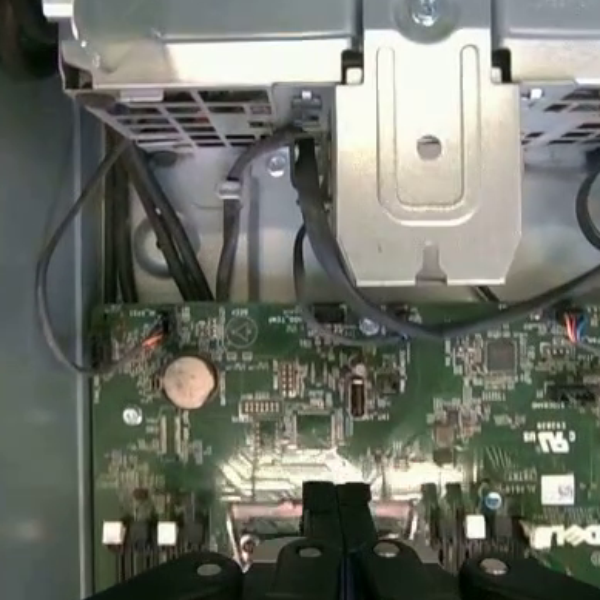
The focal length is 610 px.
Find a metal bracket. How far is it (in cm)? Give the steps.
Pixel: (428, 188)
Opposite edges: (337, 124), (519, 124)
Span in the image = 519 - 337 = 182 px
Real span ≈ 4.7 cm
Depth = focal length * real span / span in the image = 610 * 4.7 / 182 = 15.8 cm
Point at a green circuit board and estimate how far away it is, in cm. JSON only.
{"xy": [503, 432], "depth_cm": 24.0}
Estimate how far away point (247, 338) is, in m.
0.242
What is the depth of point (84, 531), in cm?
23.7
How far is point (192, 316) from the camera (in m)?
0.242
